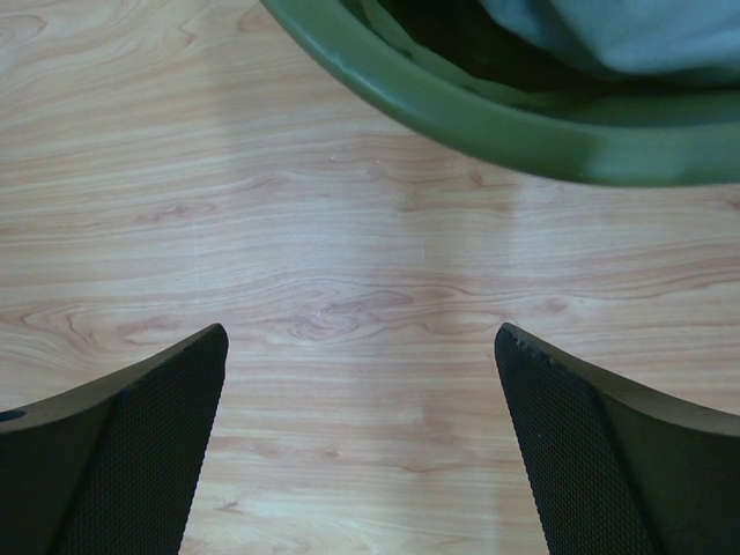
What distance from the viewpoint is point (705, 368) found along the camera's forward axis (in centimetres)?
24.3

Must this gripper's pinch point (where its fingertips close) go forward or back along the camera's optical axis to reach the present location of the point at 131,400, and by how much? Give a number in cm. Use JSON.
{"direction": "back", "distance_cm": 6.0}

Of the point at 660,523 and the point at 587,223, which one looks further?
the point at 587,223

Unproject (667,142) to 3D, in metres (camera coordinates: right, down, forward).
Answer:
(0.044, -0.019, 0.064)

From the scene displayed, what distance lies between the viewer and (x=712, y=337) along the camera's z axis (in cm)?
23.7

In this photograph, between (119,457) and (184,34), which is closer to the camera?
(119,457)

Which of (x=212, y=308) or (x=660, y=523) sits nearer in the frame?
(x=660, y=523)

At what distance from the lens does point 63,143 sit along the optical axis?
0.884 feet

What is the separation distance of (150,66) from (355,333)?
0.190 m

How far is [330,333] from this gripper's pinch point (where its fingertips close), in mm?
134

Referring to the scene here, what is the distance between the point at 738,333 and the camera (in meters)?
0.233

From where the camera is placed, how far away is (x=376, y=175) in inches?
9.48

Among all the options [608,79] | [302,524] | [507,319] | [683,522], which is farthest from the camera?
[302,524]

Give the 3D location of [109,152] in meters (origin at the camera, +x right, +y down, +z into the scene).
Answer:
(-0.153, -0.074, 0.266)

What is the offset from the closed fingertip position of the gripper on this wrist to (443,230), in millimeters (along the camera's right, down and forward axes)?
(44, -45, 95)

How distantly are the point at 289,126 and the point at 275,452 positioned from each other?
0.227 meters

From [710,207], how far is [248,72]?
0.795ft

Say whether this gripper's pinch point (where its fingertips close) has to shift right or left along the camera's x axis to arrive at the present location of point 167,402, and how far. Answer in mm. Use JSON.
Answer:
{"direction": "left", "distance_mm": 45}

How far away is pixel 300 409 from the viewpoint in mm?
306

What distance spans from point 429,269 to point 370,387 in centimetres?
9.0

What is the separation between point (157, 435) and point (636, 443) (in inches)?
3.78

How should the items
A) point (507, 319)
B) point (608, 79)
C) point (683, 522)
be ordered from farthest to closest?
1. point (507, 319)
2. point (608, 79)
3. point (683, 522)

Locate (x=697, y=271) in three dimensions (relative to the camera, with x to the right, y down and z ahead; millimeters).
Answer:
(170, -2, 226)

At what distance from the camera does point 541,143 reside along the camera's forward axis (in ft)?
0.221

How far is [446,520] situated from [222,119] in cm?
30.3

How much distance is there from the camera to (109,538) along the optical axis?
3.23 inches

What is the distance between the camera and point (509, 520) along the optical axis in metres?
0.306
